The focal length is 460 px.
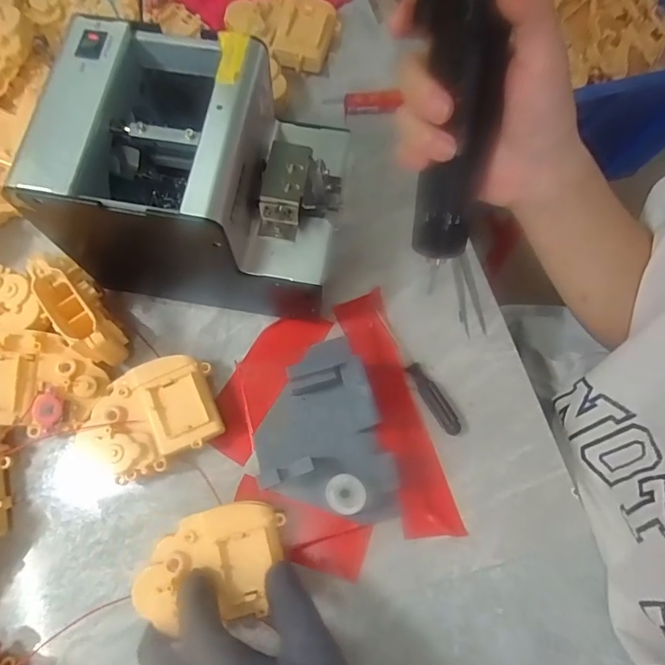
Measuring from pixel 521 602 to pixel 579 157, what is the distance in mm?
289

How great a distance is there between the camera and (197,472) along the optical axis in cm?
33.8

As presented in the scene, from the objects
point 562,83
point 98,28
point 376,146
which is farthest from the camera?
point 376,146

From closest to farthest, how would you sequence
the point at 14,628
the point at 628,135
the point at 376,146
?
the point at 14,628, the point at 376,146, the point at 628,135

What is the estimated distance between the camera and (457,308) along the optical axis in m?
0.386

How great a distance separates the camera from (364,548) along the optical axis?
1.072 ft

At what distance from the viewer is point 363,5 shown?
1.532 ft

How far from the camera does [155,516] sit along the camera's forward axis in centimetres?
32.9

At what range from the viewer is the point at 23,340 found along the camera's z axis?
1.039 ft

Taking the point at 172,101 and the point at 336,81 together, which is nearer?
the point at 172,101

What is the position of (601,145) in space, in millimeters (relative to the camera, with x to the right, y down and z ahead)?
(345, -241, 622)

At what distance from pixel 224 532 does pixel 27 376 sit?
0.589ft

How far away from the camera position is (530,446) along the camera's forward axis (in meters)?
0.356

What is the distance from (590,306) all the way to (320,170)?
20.9 centimetres

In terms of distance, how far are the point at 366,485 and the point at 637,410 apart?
18.5cm

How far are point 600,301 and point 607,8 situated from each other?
53.3 centimetres

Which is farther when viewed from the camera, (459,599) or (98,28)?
(459,599)

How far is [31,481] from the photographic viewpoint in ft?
1.089

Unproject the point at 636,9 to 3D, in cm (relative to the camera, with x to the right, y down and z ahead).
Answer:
(39.0, -41.7, 62.7)

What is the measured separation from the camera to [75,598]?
0.309m

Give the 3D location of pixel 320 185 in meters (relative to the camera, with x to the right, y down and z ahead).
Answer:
(-0.009, -0.102, 0.321)

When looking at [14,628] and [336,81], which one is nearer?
[14,628]

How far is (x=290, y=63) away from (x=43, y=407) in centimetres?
36.8
